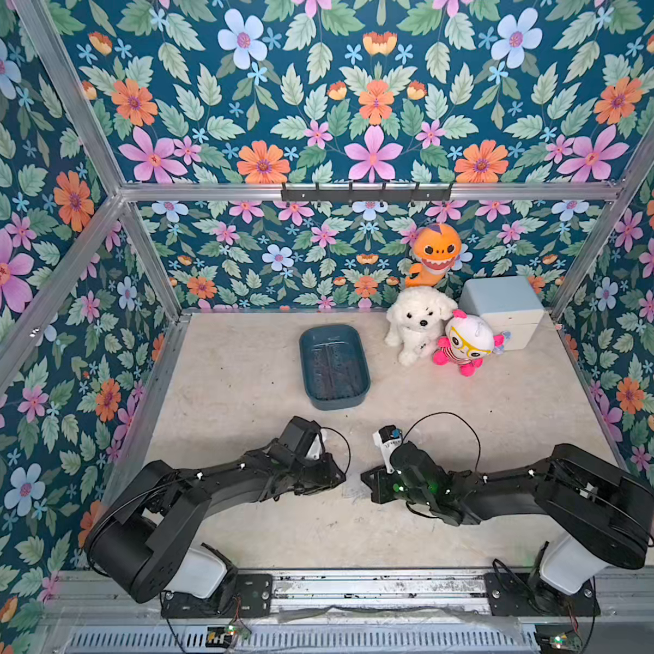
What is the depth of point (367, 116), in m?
0.833
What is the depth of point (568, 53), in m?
0.755
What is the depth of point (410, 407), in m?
1.021
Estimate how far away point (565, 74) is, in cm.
77.6
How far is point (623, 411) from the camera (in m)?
0.990
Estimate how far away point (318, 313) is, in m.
1.248
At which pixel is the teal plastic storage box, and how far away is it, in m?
(334, 359), 1.119 m
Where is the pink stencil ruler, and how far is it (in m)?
(328, 363), 1.094 m
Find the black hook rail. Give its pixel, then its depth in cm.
(378, 192), 93.0 cm
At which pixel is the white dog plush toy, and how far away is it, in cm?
(416, 315), 98.1 cm
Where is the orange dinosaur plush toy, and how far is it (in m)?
(437, 248), 0.983 m
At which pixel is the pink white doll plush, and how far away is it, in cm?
(468, 339), 96.5 cm
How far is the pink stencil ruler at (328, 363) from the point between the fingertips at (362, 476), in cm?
32.9
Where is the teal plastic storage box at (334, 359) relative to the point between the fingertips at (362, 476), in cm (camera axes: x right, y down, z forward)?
-6.9, -25.2, 23.1
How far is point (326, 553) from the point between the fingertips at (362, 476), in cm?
17.2
